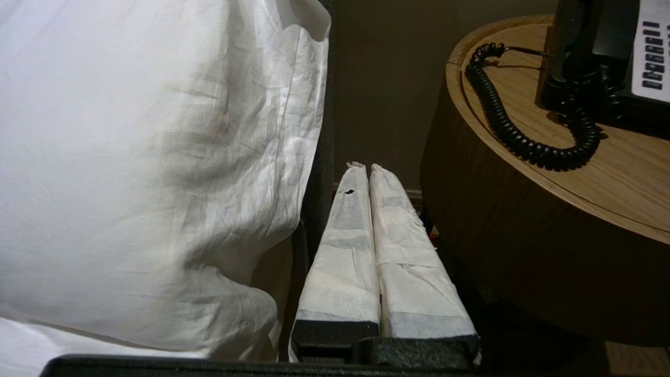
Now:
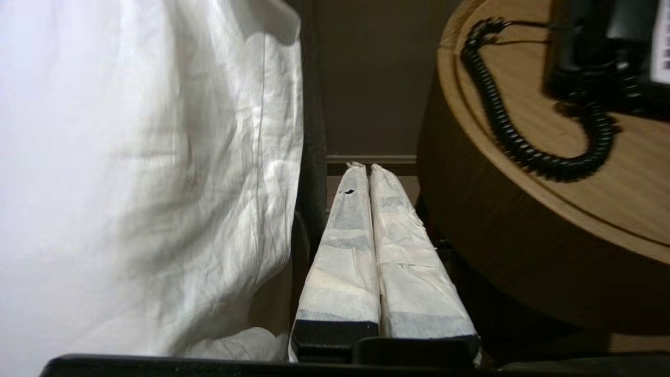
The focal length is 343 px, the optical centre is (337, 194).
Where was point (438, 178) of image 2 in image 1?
[441, 178]
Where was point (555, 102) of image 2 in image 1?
[547, 112]
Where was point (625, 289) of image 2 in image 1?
[614, 274]
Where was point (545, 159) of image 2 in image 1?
[538, 148]
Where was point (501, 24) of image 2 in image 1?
[502, 48]
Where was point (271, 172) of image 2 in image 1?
[290, 145]
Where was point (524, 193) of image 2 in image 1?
[518, 174]
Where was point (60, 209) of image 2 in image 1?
[117, 120]
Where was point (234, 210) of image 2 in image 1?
[255, 166]
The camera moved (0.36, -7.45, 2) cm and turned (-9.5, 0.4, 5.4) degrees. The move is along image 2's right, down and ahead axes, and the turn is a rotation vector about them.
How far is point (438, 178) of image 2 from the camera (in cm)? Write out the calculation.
Match in image 1: (441, 178)
Lens distortion: small
Without the rotation = (441, 178) rotated by (9.5, -0.4, -5.4) degrees = (436, 110)
Disparity in y = 110 - 178 = -68 px
Pixels from centre = 110 - 194 = -84 px
Depth = (focal length * move down - pixels from centre * move ahead) / disparity = (343 * (-7.45) - (-84) * 2) / (-68) = (-2555.35 - (-168)) / (-68) = -2387.35 / (-68) = 35.1 cm
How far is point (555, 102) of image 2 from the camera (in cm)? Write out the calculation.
Match in image 1: (547, 112)
Lens distortion: small
Without the rotation = (547, 112) rotated by (9.5, -0.4, -5.4) degrees = (545, 28)
Disparity in y = 28 - 102 = -74 px
Pixels from centre = 28 - 194 = -166 px
Depth = (focal length * move down - pixels from centre * move ahead) / disparity = (343 * (-7.45) - (-166) * 2) / (-74) = (-2555.35 - (-332)) / (-74) = -2223.35 / (-74) = 30.0 cm
